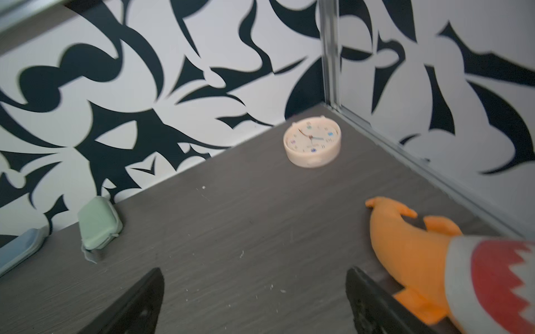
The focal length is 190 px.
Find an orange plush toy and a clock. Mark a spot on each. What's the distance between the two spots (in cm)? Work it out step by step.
Orange plush toy: at (467, 277), depth ≈ 16.1 cm
Clock: at (313, 137), depth ≈ 42.6 cm
Difference across the image ≈ 16.4 cm
Depth difference = 42.6 - 16.1 = 26.5 cm
Distance = sqrt(difference across the image^2 + depth difference^2) = sqrt(16.4^2 + 26.5^2) = 31.2 cm
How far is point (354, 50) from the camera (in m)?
0.434
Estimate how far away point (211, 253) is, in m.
0.352
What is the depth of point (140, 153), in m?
0.547
